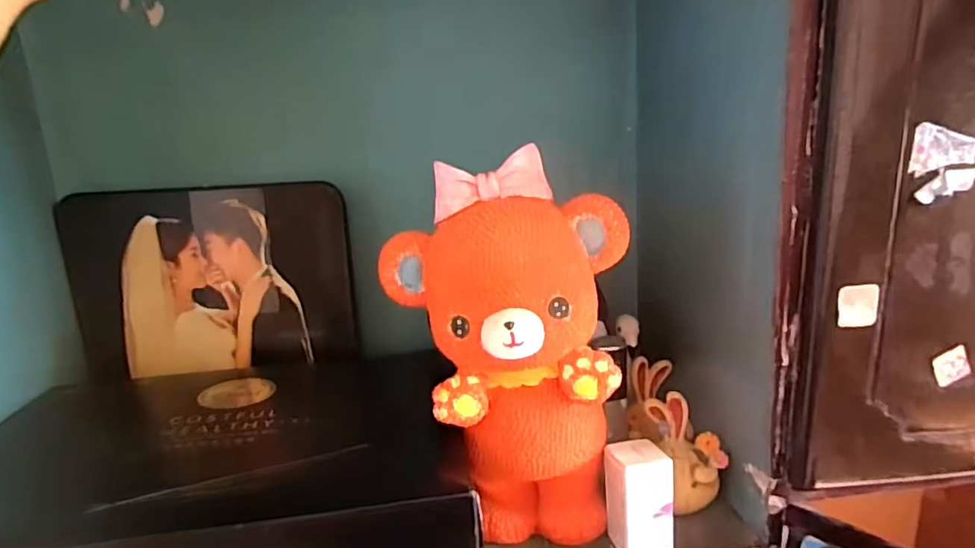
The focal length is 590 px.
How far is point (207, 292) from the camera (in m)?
0.524
